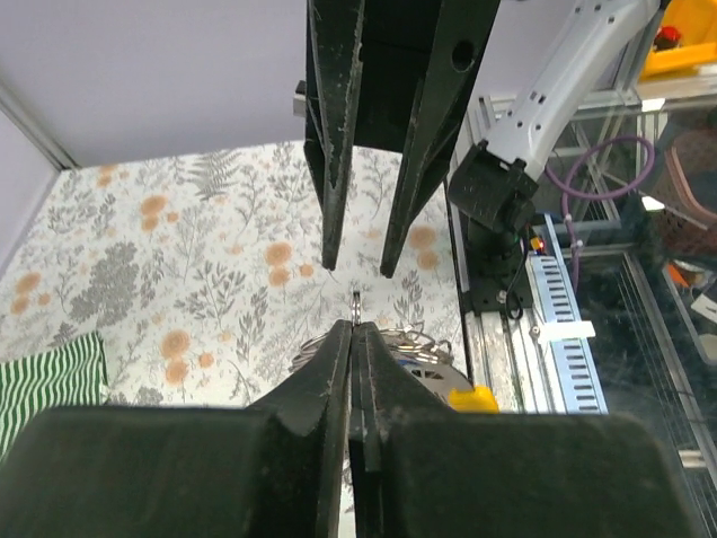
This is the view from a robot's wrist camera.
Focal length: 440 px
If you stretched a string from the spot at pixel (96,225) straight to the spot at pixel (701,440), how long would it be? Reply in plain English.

From the spot at pixel (96,225) to the spot at pixel (701,440) it is 860 millimetres.

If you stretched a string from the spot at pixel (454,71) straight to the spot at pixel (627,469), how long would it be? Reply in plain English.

From the spot at pixel (454,71) to the spot at pixel (627,469) it is 145 millimetres.

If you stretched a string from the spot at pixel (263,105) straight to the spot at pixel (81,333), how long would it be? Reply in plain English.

From the spot at pixel (263,105) to the spot at pixel (81,333) it is 463 millimetres.

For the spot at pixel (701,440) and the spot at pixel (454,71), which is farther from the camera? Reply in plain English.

Comparing the spot at pixel (454,71) and the spot at pixel (701,440), the more distant object is the spot at pixel (701,440).

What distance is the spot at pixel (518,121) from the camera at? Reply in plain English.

The spot at pixel (518,121) is at a depth of 437 millimetres.

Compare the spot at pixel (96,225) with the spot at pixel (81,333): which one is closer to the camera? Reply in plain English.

Measured from the camera, the closer of the spot at pixel (96,225) and the spot at pixel (81,333) is the spot at pixel (81,333).

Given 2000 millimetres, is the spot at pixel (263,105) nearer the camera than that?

Yes

